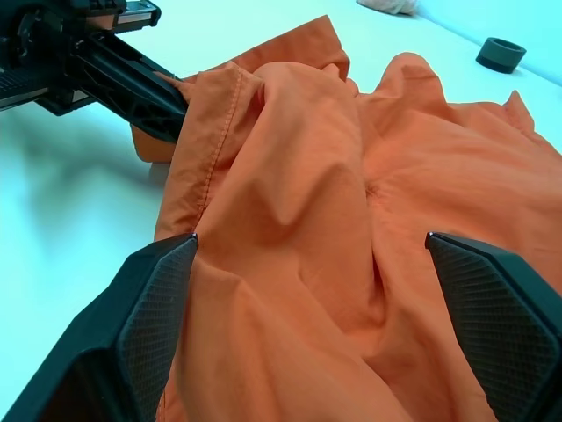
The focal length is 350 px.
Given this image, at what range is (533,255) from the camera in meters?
0.163

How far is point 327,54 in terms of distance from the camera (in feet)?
0.845

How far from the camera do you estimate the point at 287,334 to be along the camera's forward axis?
0.345 feet

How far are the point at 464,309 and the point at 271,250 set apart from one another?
7.2 cm

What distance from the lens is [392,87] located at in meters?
0.304

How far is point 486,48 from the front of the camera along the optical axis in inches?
20.60

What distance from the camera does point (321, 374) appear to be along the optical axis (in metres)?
0.101

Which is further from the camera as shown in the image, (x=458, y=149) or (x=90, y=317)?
(x=458, y=149)

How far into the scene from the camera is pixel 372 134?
26.2 cm

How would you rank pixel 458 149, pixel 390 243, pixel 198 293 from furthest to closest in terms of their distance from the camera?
pixel 458 149
pixel 390 243
pixel 198 293

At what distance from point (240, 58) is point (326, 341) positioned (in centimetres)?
18.4

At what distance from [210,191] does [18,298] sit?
0.092 meters

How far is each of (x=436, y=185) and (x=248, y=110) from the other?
0.404 feet

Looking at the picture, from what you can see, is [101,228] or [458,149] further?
[458,149]

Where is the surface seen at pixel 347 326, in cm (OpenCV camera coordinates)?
(2.5, 4.3, 13.0)

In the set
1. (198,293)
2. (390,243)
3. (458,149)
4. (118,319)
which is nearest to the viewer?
(118,319)

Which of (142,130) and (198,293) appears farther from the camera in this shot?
(142,130)

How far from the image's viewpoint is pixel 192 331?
0.328ft

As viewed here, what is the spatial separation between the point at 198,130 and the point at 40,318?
97 millimetres

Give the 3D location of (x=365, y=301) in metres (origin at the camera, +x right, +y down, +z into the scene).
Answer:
(0.034, 0.036, 0.136)

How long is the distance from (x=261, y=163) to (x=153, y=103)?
7.6 centimetres

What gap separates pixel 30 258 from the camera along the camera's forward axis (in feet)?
0.506

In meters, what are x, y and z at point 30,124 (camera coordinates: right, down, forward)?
(-0.155, -0.054, 0.214)
